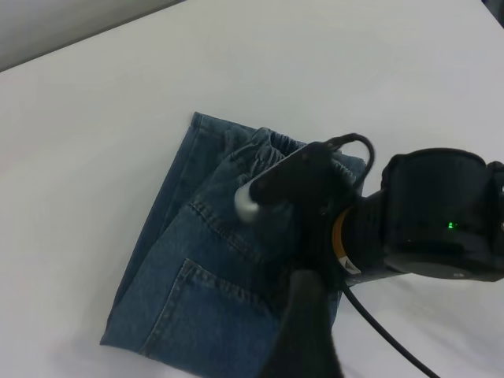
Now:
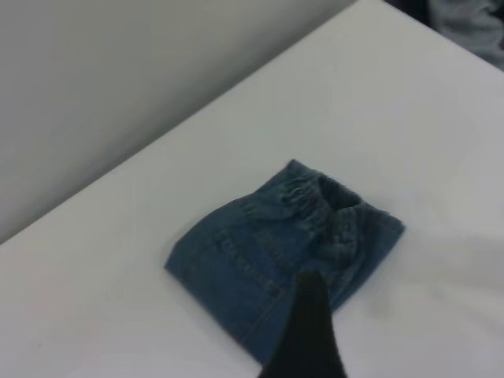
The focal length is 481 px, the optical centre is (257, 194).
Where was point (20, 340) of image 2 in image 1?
out of view
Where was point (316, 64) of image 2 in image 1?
out of view
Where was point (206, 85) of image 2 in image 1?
out of view
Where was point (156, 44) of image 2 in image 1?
out of view
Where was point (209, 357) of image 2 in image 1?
out of view
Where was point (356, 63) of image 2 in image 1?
out of view
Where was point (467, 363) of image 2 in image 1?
out of view
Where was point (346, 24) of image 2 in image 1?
out of view
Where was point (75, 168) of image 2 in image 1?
out of view
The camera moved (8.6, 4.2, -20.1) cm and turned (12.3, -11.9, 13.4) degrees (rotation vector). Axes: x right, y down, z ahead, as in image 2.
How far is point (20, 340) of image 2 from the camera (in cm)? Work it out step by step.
Match in image 1: out of view, so can't triangulate
Estimated depth ≈ 54.7 cm
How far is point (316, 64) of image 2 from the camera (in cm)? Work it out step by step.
Match in image 1: out of view, so can't triangulate
Estimated depth ≈ 73.7 cm
